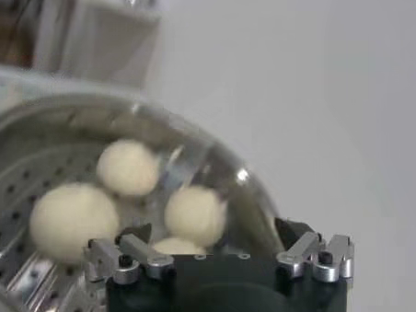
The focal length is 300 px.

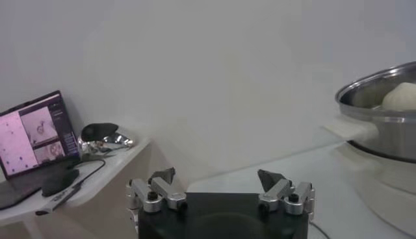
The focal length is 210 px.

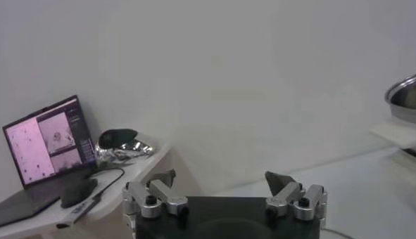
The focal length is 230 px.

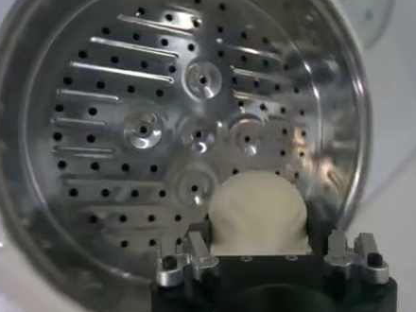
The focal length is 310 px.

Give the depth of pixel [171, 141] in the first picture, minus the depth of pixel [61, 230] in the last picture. 5.6 in
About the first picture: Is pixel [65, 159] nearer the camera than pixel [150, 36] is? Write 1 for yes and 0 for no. 1
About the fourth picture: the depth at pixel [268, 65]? 12.5 in
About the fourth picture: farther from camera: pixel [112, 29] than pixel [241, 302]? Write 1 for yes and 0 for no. 1
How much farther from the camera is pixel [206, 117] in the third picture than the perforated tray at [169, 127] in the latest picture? 16.6 in
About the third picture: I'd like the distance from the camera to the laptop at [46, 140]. 32.6 in
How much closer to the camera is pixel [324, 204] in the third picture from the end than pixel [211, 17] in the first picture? 10.4 in
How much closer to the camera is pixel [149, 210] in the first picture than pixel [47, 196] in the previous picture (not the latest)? 12.0 in
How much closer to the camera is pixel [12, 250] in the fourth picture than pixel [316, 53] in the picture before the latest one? 15.2 in
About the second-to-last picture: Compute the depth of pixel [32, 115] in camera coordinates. 32.8 in
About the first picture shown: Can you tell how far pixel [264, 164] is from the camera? 23.7 in
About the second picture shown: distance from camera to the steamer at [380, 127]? 11.7 in
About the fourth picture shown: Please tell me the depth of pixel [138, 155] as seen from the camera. 11.3 in
